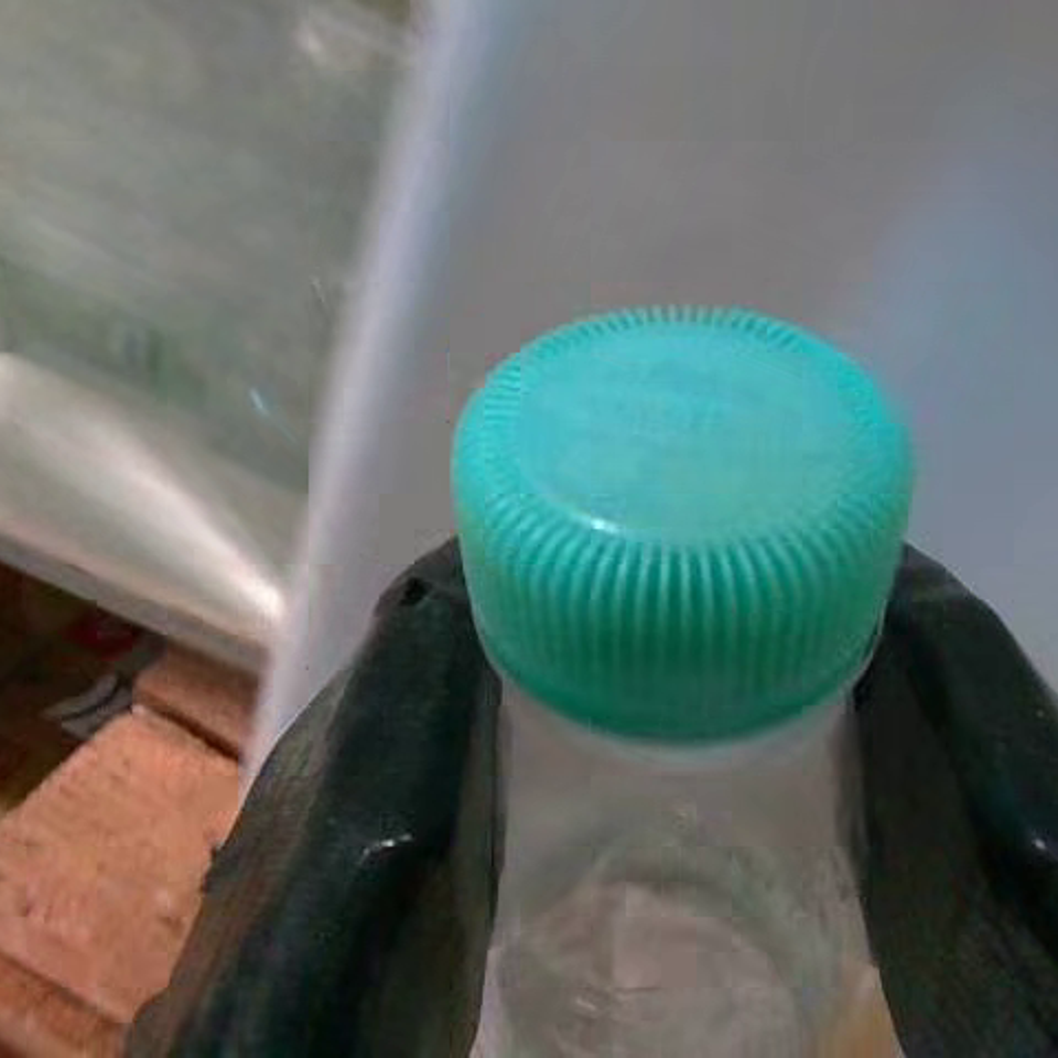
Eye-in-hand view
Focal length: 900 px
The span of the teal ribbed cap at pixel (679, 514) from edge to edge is 34 mm.
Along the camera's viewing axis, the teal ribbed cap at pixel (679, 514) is 61 mm out.
